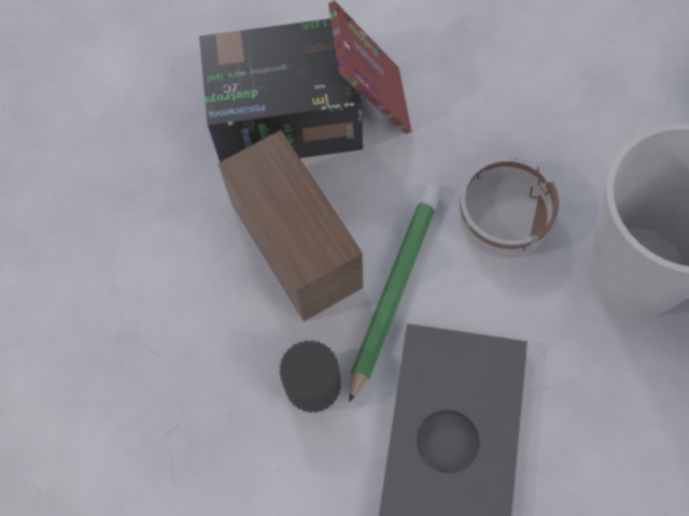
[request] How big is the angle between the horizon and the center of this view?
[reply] 67 deg
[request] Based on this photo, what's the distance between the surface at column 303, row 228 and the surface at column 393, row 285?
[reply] 6 cm
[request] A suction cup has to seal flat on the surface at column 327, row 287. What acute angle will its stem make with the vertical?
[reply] 90 deg
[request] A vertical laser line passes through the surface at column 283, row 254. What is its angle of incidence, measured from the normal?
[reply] 1 deg
